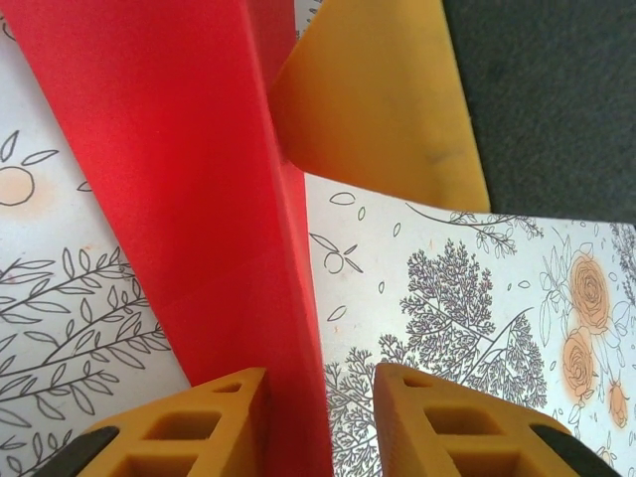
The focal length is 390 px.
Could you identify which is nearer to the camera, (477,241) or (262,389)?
(262,389)

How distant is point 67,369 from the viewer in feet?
0.256

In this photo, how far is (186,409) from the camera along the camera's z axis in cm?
7.1

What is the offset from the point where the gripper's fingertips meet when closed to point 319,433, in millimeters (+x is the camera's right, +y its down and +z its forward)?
(-1, 12, 0)

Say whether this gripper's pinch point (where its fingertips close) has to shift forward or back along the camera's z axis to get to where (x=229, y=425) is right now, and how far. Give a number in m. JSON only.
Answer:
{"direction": "back", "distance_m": 0.029}

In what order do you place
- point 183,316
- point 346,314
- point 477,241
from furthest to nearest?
point 477,241 → point 346,314 → point 183,316

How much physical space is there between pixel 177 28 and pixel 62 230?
52 mm

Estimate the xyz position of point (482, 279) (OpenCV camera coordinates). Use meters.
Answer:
(0.066, 0.016, 0.154)

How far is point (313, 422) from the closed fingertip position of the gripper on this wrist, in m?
0.010

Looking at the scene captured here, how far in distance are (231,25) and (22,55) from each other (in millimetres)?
46

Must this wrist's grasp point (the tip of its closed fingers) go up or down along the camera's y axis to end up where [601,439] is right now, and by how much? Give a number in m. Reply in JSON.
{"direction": "down", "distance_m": 0.057}

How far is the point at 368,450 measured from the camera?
11.1cm

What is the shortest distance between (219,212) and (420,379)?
0.058 meters

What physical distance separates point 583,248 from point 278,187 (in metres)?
0.187

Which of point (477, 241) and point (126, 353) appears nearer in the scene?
point (126, 353)

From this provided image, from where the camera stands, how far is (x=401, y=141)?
1.92 inches

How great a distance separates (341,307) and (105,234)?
0.065m

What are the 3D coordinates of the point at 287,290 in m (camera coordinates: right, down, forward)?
(-0.006, 0.013, 0.096)

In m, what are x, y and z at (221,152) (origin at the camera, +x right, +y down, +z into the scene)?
(-0.022, -0.021, 0.093)

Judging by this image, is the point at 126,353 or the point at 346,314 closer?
the point at 126,353

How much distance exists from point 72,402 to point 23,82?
0.224 feet

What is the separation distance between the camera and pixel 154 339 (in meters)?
0.088

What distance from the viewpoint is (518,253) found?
0.170 m

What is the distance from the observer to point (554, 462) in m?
0.053

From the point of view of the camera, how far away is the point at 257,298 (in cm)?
9.4

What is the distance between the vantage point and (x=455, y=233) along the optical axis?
15.0 cm

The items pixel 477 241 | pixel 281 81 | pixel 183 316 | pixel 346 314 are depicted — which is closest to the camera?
pixel 281 81
